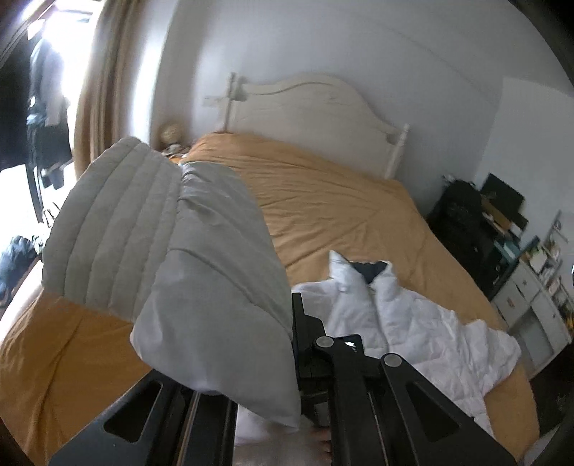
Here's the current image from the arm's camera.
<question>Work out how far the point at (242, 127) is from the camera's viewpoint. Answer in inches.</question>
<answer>Roughly 58.4 inches</answer>
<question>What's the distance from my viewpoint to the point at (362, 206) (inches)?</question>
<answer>Roughly 40.8 inches</answer>
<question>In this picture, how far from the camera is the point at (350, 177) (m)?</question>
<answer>Roughly 1.352 metres</answer>
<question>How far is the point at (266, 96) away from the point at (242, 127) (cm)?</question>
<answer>Roughly 29.8 centimetres</answer>
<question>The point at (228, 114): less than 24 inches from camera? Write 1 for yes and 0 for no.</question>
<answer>0</answer>
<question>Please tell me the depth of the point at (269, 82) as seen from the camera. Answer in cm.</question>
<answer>Roughly 131.1 centimetres</answer>
